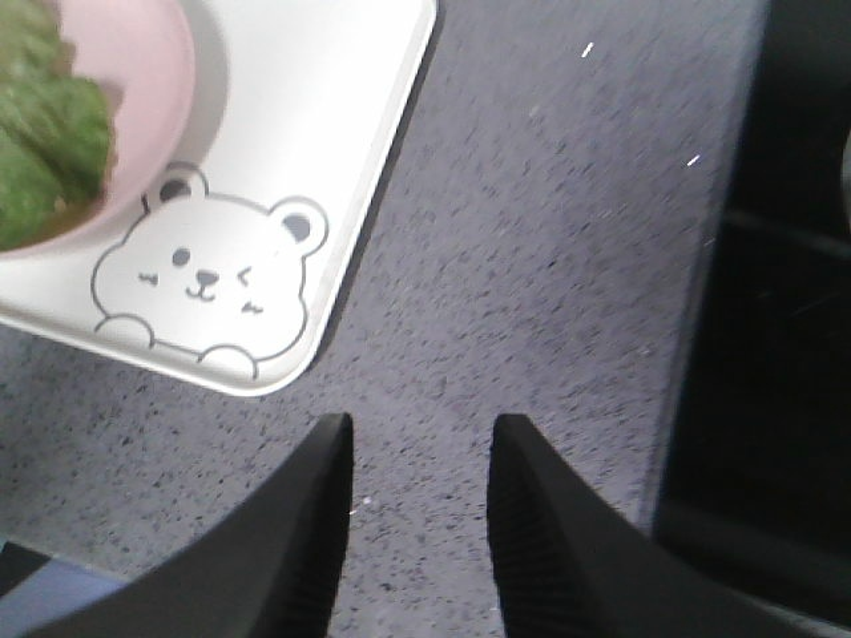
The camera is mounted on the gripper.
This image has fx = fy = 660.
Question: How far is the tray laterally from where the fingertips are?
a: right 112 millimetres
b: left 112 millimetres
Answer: b

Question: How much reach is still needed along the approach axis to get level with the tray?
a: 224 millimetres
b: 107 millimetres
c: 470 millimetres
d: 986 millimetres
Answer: a

